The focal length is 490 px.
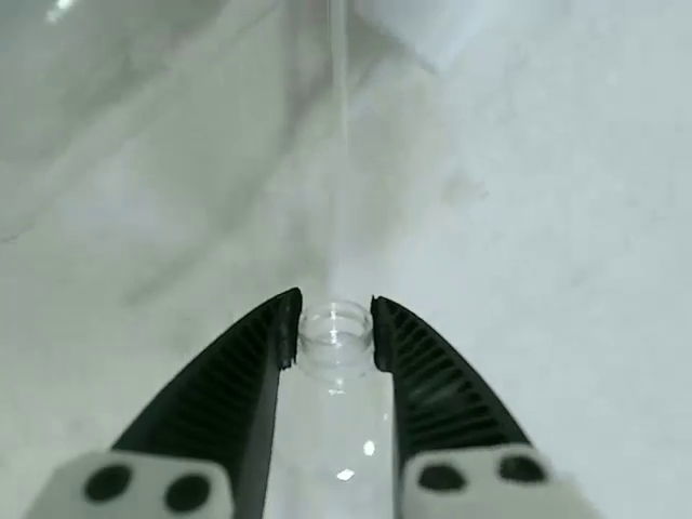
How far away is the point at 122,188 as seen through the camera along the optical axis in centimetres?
12.9

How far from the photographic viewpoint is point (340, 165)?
128 millimetres

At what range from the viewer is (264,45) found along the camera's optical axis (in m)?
0.116

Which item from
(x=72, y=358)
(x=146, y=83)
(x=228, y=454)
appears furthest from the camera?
(x=72, y=358)

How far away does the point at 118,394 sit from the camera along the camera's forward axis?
6.11 inches

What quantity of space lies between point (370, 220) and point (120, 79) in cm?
7.1

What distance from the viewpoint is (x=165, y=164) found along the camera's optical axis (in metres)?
0.126

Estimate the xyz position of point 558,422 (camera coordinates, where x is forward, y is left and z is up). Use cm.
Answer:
(16.6, -6.8, -5.5)

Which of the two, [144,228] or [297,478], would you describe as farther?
[297,478]

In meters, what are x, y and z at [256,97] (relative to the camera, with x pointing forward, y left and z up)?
(0.120, 0.025, 0.040)

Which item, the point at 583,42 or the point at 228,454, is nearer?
the point at 228,454

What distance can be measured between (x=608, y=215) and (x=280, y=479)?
13.7cm

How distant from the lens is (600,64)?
121mm

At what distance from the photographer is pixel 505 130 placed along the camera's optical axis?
125 mm

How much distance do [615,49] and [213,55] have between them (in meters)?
0.098

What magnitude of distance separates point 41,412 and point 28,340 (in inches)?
1.07

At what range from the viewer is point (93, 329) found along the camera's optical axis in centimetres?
14.5
